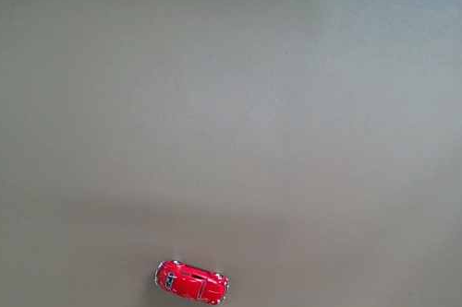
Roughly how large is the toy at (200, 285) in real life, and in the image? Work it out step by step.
True size ≈ 11.2 cm
Edge pixels: (155, 271), (226, 293)
Apparent size = sqrt((226 - 155)^2 + (293 - 271)^2) = 74 px
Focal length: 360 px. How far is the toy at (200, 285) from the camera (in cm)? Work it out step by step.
Depth = focal length * true size / apparent size = 360 * 11.2 / 74 = 54.5 cm
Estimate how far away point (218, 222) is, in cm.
54.7
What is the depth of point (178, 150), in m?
0.529
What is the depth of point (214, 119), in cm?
52.2
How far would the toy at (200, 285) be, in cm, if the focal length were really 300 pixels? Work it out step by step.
Depth = focal length * true size / apparent size = 300 * 11.2 / 74 = 45.4 cm
